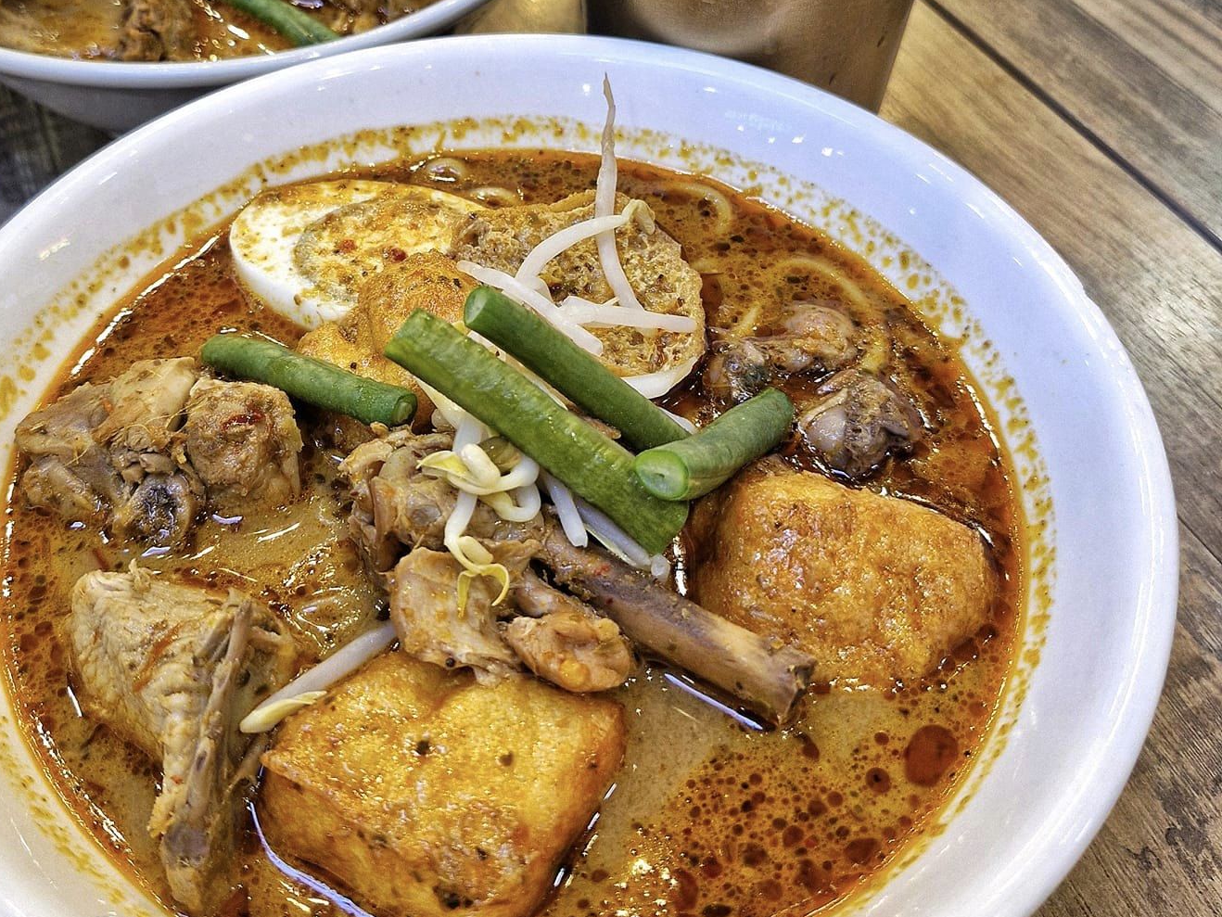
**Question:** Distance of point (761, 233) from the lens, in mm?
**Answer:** The estimated depth of point (761, 233) from the camera is 336mm.

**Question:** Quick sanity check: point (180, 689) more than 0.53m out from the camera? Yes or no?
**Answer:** no

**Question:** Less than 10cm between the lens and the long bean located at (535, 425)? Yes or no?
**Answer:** no

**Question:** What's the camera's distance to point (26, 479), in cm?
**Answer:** The camera is separated from point (26, 479) by 29.7cm.

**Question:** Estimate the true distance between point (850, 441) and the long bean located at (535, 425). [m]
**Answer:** Between point (850, 441) and the long bean located at (535, 425), the distance is 0.063m.

